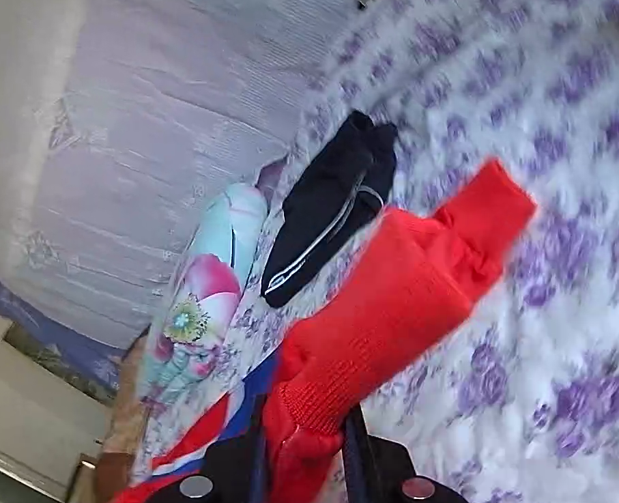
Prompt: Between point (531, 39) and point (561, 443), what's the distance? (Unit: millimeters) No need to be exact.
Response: 387 mm

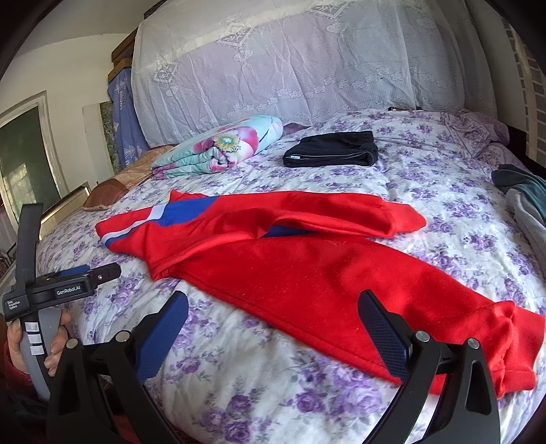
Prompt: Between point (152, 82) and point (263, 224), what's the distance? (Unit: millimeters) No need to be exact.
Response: 1225 mm

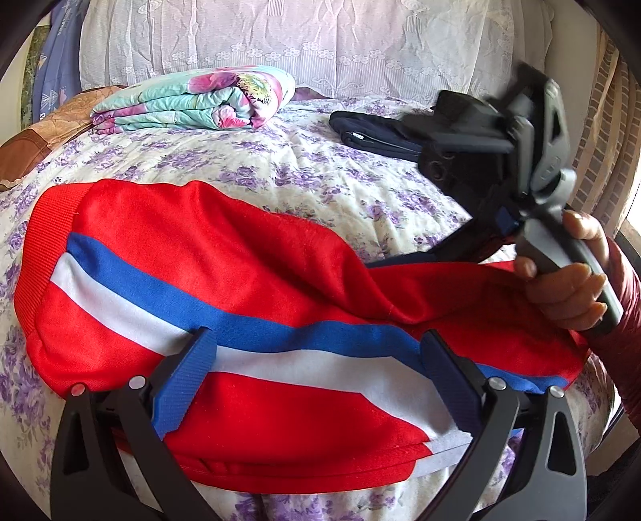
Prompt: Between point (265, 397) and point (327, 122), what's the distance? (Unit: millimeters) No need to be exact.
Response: 643 mm

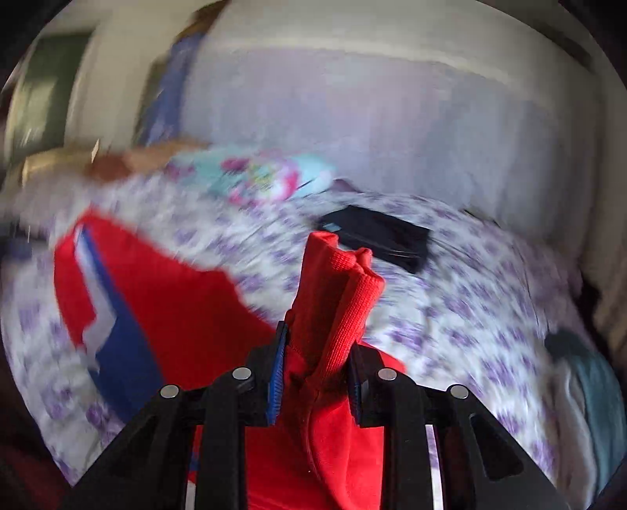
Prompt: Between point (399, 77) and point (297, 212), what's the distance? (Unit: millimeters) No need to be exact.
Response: 646 mm

